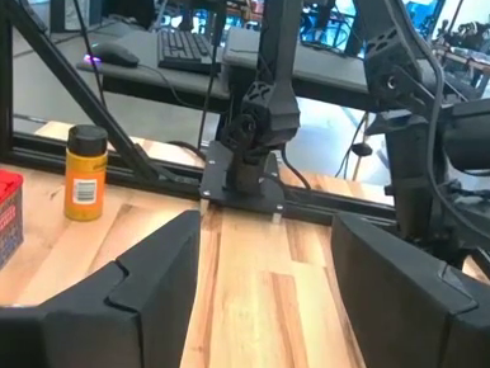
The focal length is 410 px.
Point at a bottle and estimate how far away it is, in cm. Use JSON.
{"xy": [88, 141], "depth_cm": 47.1}
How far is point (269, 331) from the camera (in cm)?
40.8
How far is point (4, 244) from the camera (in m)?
0.412
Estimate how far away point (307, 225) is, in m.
0.612
